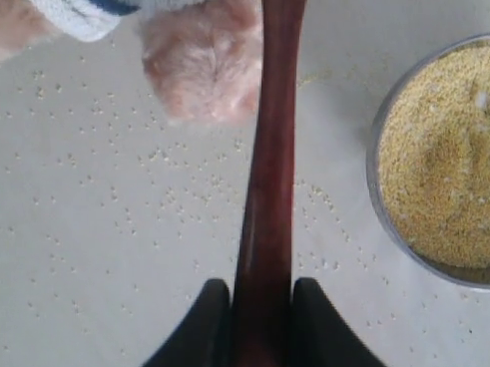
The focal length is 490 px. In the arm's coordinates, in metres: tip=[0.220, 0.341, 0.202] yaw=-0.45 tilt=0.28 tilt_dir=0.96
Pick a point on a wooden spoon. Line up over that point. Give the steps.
Wooden spoon: at (258, 357)
Where the gripper would land: (260, 314)
Error right in the image ≈ 0.000 m
Error up in the image ≈ -0.004 m
Image right, in the arm's axes = (cos(yaw), sin(yaw)) = (cos(-0.45), sin(-0.45)) = (0.900, -0.435)
Image up, in the arm's axes = (-sin(yaw), cos(yaw)) = (0.435, 0.900)
Move = error right * image right + error up * image up = 0.000 * (0.900, -0.435) + (-0.004) * (0.435, 0.900) = (-0.002, -0.004) m
Goal = tip + move = (0.220, 0.341) + (-0.002, -0.004) = (0.218, 0.337) m
Length of the move = sqrt((-0.002)^2 + (-0.004)^2) = 0.004 m
Lined up to begin with (within 0.02 m)? 0.004 < 0.02, so yes
